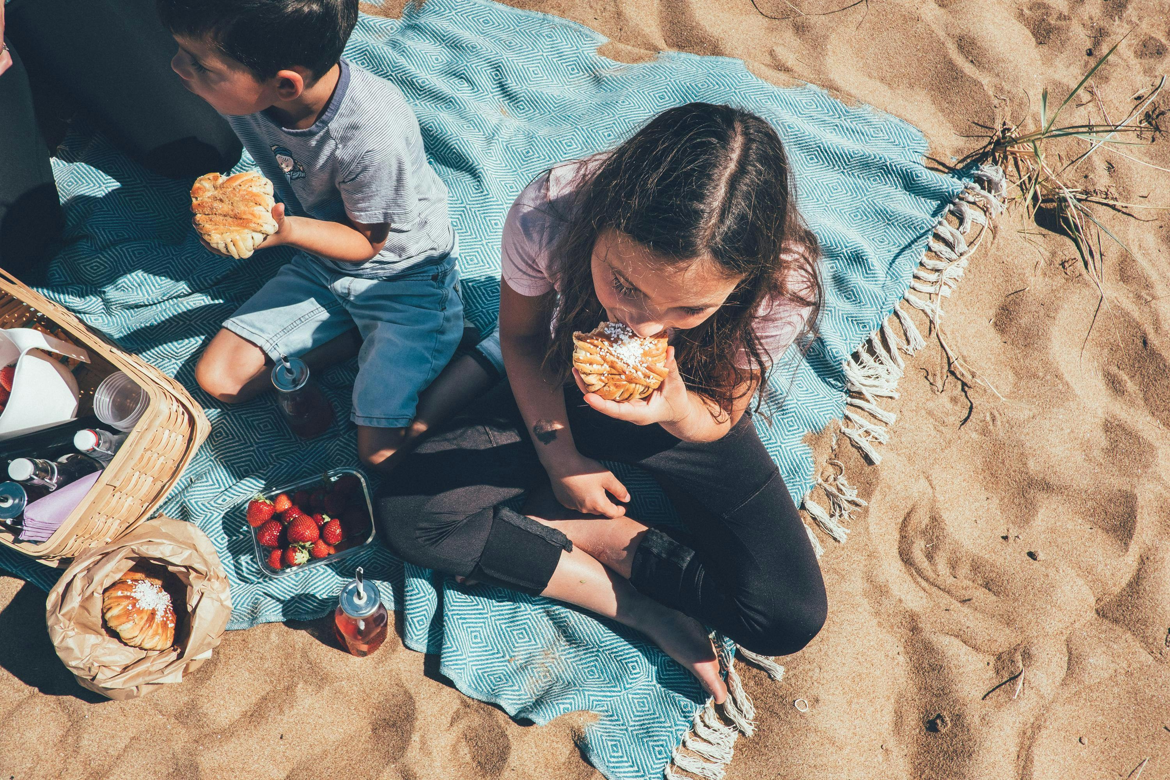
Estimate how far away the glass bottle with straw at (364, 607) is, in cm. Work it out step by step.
Edges: (360, 567), (360, 657)
Real size ≈ 30.7 cm
Size in pixels = 657 - 567 = 90 px
Focal length ≈ 710 px
Distance from the camera = focal length × real size / size in pixels = 710 × 30.7 / 90 = 242.2 cm
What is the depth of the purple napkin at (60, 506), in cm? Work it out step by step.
Edges: (97, 471), (35, 541)
Real size ≈ 29.3 cm
Size in pixels = √((97 - 35)² + (541 - 471)²) = 94 px
Distance from the camera = focal length × real size / size in pixels = 710 × 29.3 / 94 = 221.3 cm
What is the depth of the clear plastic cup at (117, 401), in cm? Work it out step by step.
Edges: (133, 380), (103, 423)
Real size ≈ 17.3 cm
Size in pixels = √((133 - 103)² + (423 - 380)²) = 52 px
Distance from the camera = focal length × real size / size in pixels = 710 × 17.3 / 52 = 236.2 cm
